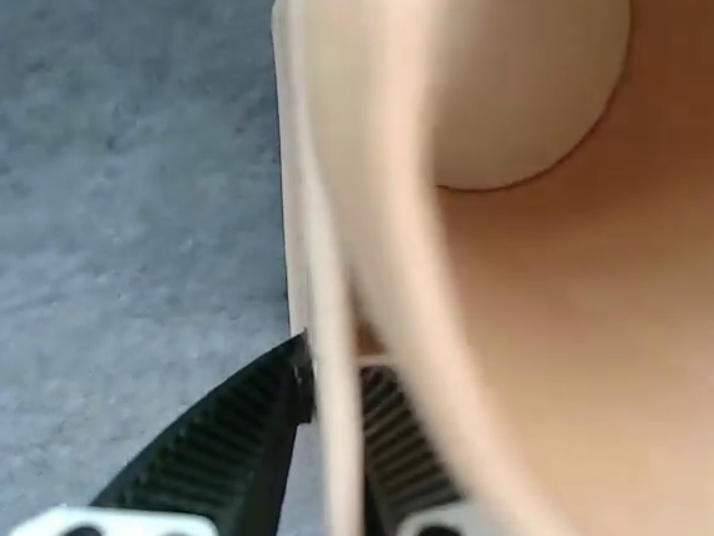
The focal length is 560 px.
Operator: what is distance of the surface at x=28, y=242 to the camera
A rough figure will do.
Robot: 0.22 m.
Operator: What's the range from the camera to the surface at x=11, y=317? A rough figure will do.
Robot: 0.23 m.
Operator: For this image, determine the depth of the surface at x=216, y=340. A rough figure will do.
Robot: 0.24 m.
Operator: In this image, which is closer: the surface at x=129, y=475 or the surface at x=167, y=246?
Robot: The surface at x=129, y=475.
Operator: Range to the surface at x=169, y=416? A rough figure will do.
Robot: 0.24 m.
